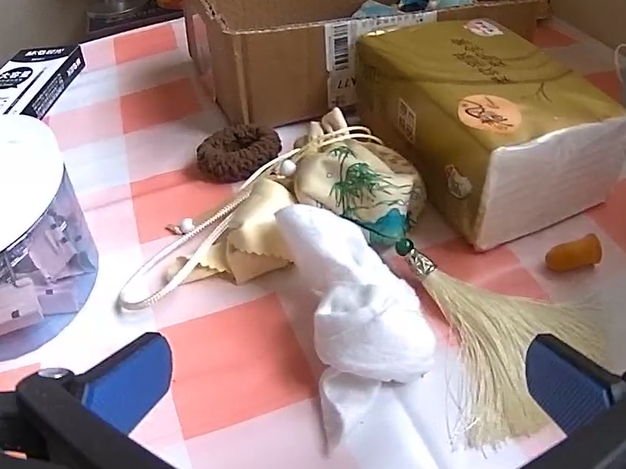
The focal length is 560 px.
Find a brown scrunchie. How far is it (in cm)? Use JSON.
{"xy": [237, 151], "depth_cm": 31.2}
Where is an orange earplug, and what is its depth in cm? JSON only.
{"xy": [575, 255], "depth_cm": 24.2}
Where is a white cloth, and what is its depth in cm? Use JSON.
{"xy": [363, 303], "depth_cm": 19.1}
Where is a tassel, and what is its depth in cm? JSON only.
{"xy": [497, 326], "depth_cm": 22.1}
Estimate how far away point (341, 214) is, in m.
0.245
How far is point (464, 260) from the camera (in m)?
0.254
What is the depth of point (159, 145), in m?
0.331
